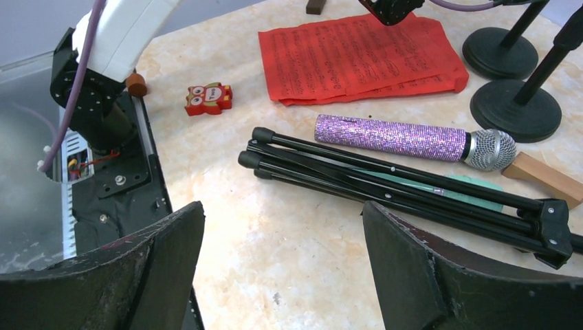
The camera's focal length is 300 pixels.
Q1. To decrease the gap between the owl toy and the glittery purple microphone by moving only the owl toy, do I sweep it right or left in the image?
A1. right

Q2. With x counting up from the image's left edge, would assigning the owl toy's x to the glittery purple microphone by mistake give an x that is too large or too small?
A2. too small

